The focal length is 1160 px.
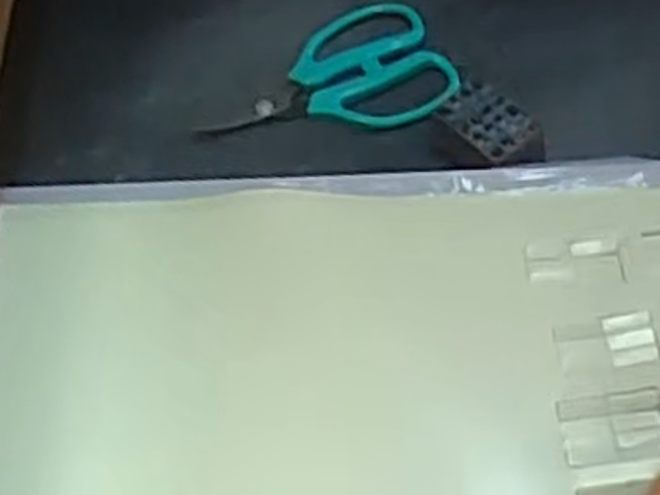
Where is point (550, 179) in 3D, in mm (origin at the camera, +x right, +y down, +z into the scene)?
(105, -32, 545)

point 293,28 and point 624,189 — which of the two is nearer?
point 624,189

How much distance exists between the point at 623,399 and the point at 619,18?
29.4 centimetres

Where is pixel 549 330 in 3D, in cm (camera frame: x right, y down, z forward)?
(9.5, 3.6, 49.8)

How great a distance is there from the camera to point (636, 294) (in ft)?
1.646

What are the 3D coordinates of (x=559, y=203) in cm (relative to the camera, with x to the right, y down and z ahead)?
(10.8, -2.1, 53.9)

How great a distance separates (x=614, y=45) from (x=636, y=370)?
25.9 centimetres

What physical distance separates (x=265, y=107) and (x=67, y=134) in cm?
11.1

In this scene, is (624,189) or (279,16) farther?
(279,16)

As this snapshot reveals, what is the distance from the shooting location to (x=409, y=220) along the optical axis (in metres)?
0.548

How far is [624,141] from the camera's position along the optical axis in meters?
0.607

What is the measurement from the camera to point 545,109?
638mm

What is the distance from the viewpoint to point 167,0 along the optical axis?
71.7 centimetres

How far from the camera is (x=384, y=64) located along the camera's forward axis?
0.658m

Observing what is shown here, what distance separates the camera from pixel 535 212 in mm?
543

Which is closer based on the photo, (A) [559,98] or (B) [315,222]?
(B) [315,222]

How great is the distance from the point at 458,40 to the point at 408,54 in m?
0.035

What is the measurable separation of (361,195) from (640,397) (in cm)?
16.2

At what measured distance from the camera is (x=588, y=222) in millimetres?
530

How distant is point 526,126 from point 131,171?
0.217 m

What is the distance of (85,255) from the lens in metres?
0.537
